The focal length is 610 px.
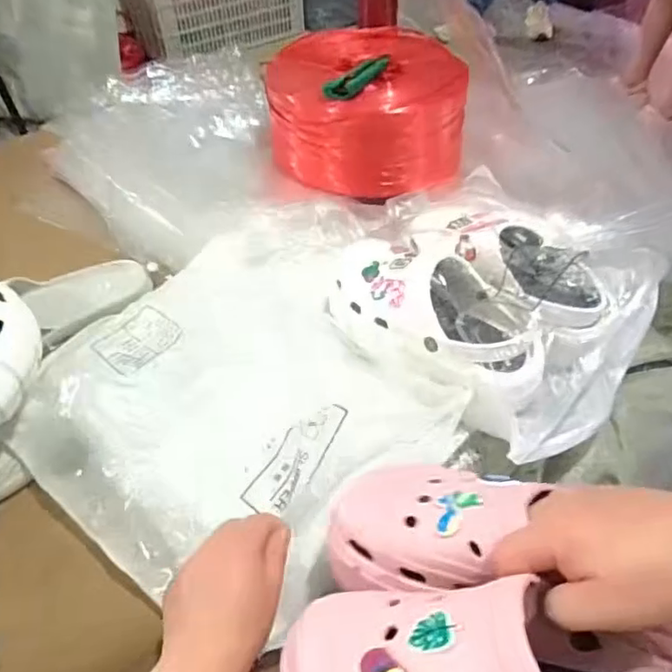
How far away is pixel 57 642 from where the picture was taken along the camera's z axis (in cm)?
48.2

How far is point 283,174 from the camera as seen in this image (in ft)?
2.808

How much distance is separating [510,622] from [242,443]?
0.311 m

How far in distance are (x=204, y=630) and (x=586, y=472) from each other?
0.342 metres

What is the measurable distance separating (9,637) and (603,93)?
2.995 ft

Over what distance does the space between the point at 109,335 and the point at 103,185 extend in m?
0.292

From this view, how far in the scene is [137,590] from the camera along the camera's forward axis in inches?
19.79

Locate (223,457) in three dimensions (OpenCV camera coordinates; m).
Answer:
(-0.103, 0.112, 0.558)

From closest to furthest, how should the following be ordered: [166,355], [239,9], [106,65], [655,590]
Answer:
1. [655,590]
2. [166,355]
3. [106,65]
4. [239,9]

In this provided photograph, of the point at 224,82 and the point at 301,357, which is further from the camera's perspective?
the point at 224,82

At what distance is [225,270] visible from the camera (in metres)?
0.679

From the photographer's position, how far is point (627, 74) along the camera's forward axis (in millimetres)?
1832

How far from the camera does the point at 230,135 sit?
897mm

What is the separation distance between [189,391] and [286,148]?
421mm

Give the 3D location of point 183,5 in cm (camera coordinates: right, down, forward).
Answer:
(-50.9, -110.5, 203.2)

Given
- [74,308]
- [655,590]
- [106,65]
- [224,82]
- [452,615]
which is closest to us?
[655,590]

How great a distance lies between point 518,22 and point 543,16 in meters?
0.090

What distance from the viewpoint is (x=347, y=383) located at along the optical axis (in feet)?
1.964

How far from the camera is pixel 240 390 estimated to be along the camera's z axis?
1.945 ft

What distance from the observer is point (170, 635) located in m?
0.405

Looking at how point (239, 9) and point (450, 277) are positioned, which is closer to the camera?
point (450, 277)

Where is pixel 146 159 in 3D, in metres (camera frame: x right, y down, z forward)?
(-0.260, -0.242, 0.831)

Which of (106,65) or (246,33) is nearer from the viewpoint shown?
(106,65)
